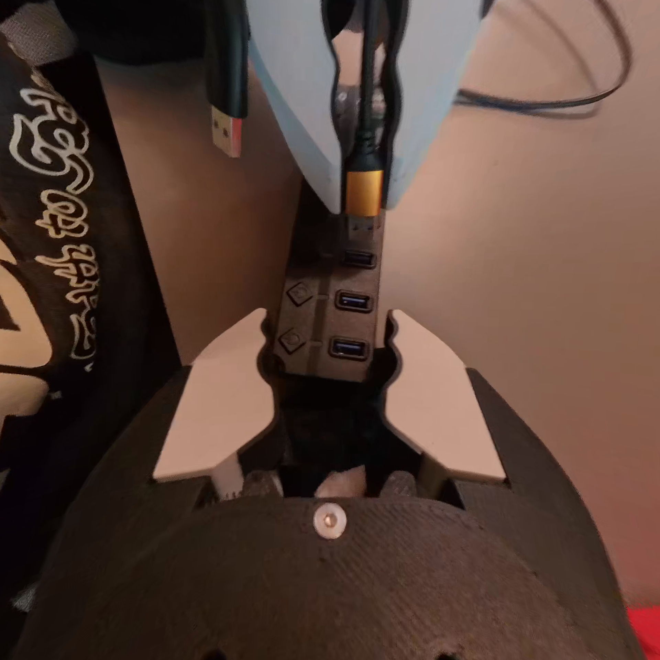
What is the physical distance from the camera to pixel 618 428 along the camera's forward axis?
16.2 centimetres

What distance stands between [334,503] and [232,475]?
26mm

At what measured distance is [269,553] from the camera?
0.150 ft

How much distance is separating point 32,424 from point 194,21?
255 millimetres

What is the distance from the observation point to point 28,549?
17.9 cm

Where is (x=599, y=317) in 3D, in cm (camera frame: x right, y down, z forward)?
(16.8, -0.8, 17.2)

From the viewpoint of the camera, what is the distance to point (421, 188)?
0.180 m

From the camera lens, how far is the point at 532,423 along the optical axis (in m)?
0.160

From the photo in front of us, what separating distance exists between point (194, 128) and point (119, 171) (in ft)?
0.244

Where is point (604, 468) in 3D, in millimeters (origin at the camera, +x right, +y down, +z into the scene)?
(157, 79, 158)

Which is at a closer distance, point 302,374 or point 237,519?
point 237,519

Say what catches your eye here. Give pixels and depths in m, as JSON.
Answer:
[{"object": "hub", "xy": [321, 282], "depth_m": 0.130}]

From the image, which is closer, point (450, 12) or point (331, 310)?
point (450, 12)

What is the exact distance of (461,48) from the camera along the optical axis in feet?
0.269

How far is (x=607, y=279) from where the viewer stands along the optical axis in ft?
0.579

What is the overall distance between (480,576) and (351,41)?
0.283 m

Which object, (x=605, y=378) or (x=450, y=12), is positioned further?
(x=605, y=378)

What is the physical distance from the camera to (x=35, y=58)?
0.751 ft
